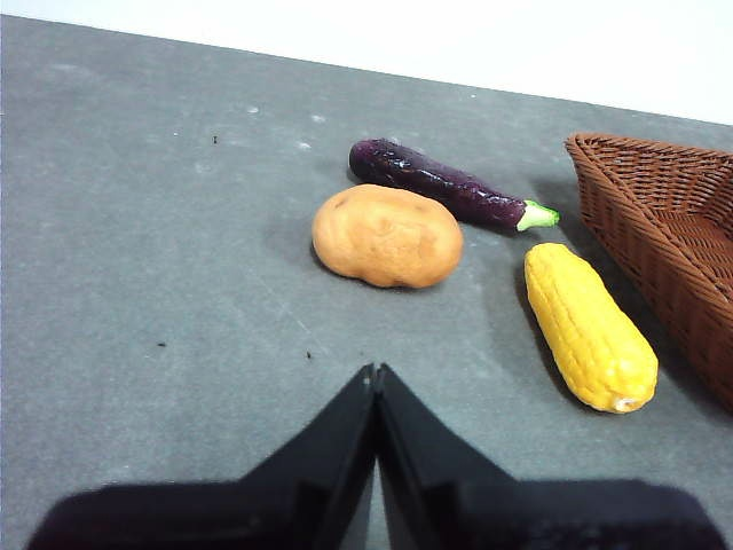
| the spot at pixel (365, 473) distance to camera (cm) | 11 |
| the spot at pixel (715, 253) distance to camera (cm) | 43 |
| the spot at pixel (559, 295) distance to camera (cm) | 31 |
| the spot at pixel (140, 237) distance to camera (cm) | 32 |
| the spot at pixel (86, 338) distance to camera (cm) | 25 |
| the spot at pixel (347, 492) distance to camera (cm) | 9 |
